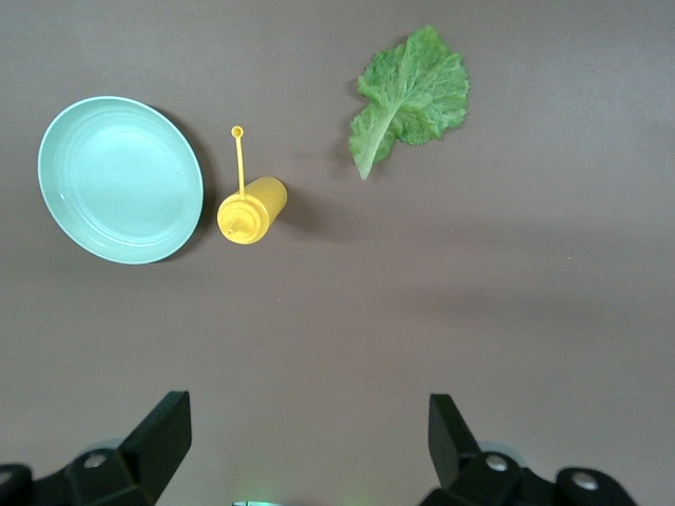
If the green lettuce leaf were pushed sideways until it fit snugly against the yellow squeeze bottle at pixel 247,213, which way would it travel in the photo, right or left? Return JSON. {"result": "left"}
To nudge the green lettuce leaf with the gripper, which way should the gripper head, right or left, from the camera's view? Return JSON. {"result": "right"}
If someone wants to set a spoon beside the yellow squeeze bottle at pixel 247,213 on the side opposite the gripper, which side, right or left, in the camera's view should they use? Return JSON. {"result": "left"}
